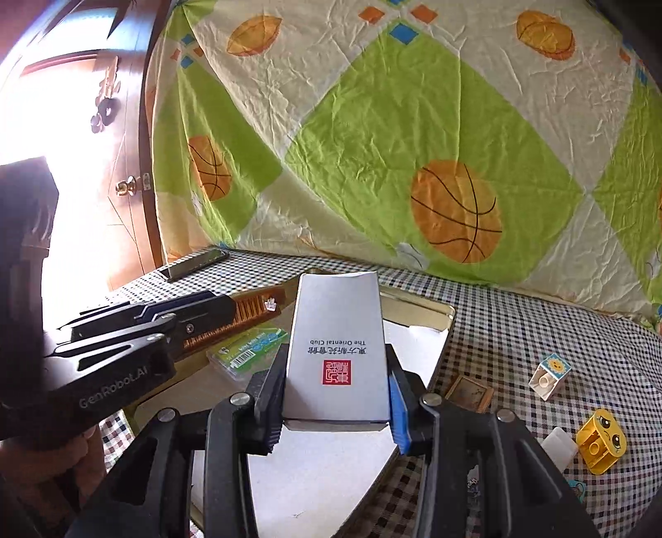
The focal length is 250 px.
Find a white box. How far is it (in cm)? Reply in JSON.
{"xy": [336, 383], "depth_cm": 9.2}
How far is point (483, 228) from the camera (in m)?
0.34
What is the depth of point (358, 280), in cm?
12.7
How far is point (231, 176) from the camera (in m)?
0.48
